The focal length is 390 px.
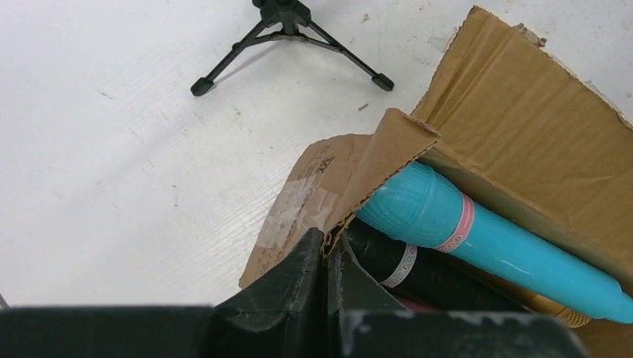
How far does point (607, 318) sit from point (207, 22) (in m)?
0.429

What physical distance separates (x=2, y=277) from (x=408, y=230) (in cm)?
40.7

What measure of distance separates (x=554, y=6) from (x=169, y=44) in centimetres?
39.6

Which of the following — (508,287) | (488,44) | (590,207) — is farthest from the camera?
(508,287)

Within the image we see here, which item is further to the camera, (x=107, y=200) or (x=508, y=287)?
(x=107, y=200)

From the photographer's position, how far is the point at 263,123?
15.66 inches

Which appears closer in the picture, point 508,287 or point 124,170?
point 508,287

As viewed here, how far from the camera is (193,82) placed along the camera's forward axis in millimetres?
404

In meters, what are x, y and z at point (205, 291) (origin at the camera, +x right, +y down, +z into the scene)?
(-0.108, 0.109, 0.385)

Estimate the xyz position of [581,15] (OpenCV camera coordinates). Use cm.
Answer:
(27.6, -17.0, 39.5)

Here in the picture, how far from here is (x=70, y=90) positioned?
40.8 cm

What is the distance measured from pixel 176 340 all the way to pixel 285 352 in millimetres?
29

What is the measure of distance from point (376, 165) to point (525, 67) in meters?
0.092

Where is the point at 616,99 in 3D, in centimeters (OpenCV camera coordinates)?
(30.8, -8.2, 38.6)

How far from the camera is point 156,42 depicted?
40.9 cm

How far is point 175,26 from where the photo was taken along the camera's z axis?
1.345ft

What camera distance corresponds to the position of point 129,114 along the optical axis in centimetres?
40.3

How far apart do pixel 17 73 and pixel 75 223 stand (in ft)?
0.534

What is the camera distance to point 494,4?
0.400 metres

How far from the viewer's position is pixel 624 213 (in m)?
0.210

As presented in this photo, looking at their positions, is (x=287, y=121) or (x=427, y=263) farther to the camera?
(x=287, y=121)

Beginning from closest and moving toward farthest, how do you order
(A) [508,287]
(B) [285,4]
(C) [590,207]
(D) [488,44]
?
(D) [488,44] → (C) [590,207] → (A) [508,287] → (B) [285,4]

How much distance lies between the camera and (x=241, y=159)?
1.297 ft
